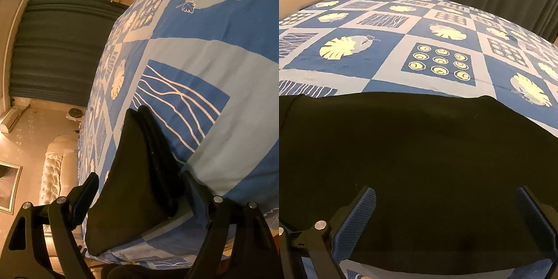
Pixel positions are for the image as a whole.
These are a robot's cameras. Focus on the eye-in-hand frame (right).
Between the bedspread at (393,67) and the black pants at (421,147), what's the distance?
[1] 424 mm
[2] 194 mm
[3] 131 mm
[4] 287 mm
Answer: 2
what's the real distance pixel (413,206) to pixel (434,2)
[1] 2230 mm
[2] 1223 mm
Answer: 2
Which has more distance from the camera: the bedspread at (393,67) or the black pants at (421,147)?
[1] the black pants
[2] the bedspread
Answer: 2
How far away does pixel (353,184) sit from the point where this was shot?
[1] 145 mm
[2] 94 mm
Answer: 1
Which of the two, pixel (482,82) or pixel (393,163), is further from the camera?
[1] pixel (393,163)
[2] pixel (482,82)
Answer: 2
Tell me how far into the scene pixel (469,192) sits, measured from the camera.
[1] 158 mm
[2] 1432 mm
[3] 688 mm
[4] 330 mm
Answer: 1
